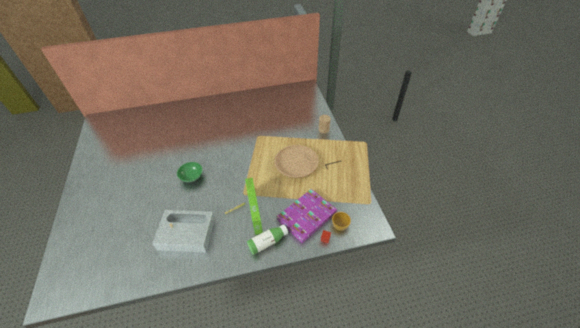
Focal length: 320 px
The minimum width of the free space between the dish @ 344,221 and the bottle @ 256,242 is 14 centimetres.
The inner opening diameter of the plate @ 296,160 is 15 centimetres.
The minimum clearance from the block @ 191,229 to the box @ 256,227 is 12 centimetres.
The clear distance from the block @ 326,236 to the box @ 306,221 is 2 centimetres.
